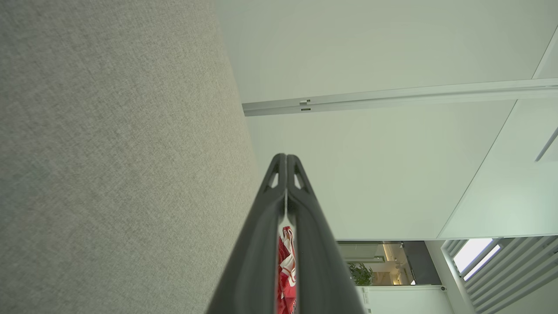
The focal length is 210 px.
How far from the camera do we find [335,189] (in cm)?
102.3

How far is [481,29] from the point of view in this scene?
1.808 ft

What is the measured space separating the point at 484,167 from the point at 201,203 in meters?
1.12

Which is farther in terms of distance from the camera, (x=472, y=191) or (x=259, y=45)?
(x=472, y=191)

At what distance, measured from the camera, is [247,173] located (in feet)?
1.27

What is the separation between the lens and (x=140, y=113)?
155 millimetres

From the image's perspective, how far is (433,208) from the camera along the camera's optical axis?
1.03 m

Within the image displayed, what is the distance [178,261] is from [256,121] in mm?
663

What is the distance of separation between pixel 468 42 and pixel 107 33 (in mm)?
818

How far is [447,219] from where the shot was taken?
1.07 metres

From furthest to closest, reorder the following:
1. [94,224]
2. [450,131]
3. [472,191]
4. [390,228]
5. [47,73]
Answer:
[390,228], [472,191], [450,131], [94,224], [47,73]

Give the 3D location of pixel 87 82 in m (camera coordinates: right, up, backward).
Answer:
(-0.112, 0.039, -0.119)

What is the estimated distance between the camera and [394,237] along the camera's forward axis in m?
1.20

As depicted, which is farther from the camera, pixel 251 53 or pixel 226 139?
pixel 251 53

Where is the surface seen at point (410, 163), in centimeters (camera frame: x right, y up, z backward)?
(55.0, -5.9, -87.9)

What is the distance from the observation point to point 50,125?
10.2 cm

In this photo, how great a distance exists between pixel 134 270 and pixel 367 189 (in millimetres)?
1008
